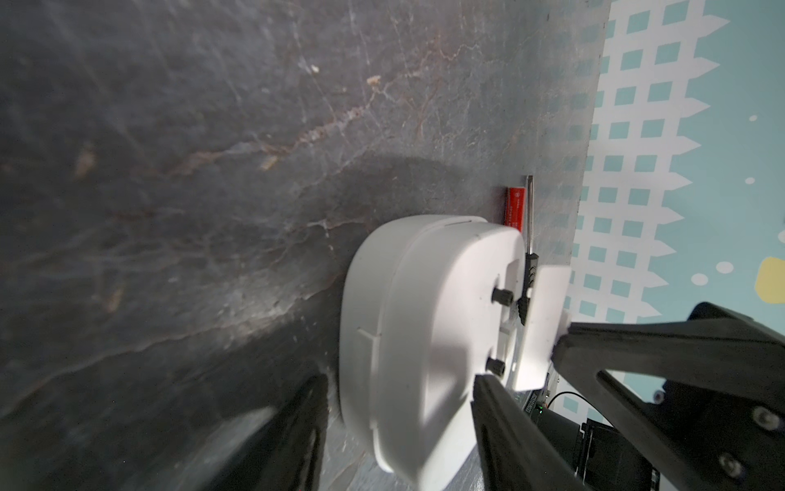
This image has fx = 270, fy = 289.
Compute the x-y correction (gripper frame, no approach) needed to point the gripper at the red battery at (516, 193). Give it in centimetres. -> Right: 9.1 cm, up: 2.3 cm.
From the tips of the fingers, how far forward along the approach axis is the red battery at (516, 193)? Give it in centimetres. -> 13.7 cm.
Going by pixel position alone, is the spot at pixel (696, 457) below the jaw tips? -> Yes.
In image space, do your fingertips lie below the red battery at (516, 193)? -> Yes.
